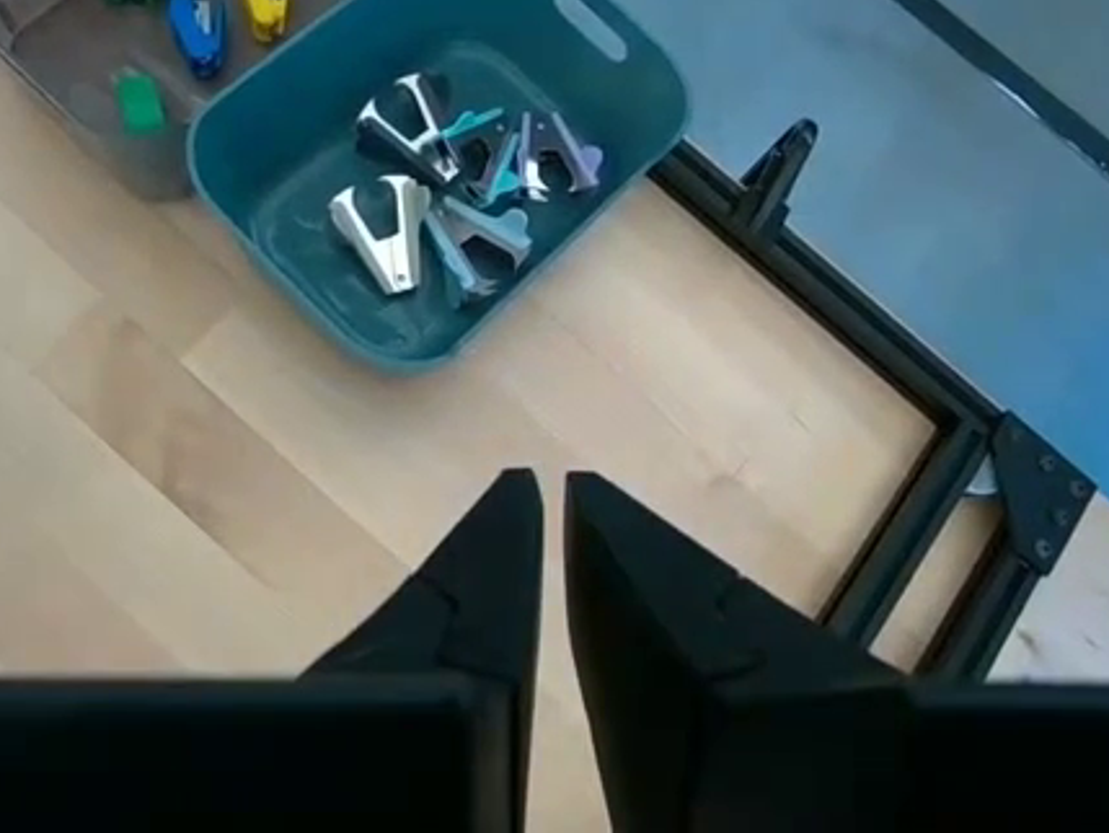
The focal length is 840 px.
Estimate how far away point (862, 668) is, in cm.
6.0
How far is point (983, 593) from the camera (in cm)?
41.2
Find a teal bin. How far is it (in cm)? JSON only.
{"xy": [484, 14], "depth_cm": 43.0}
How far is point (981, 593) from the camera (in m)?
0.412
